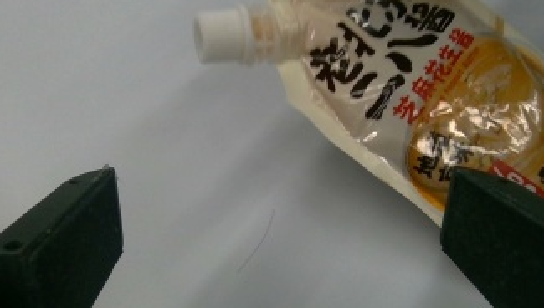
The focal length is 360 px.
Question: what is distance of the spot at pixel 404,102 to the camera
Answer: about 13.6 centimeters

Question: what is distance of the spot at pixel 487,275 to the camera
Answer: about 8.3 centimeters

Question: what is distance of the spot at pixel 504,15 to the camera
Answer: about 23.5 centimeters

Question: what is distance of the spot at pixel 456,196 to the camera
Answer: about 9.0 centimeters

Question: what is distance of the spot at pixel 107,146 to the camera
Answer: about 18.0 centimeters

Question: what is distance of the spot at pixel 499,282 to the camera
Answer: about 8.0 centimeters

